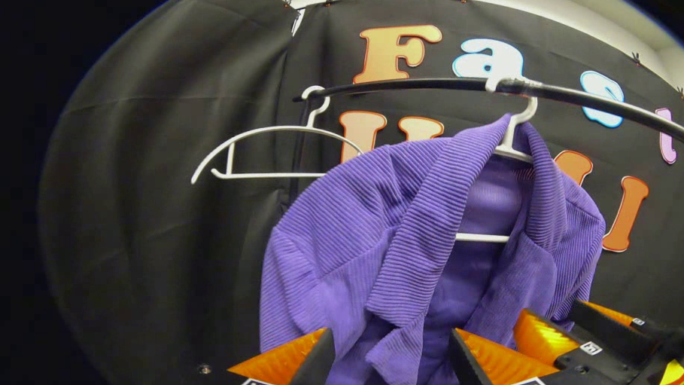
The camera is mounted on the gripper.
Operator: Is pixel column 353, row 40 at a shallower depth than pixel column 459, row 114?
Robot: No.
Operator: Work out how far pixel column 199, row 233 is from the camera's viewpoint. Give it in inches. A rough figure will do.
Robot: About 24 inches.
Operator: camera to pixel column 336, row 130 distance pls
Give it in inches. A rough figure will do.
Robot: About 29 inches.
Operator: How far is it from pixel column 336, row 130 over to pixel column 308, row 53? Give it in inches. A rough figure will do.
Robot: About 17 inches.
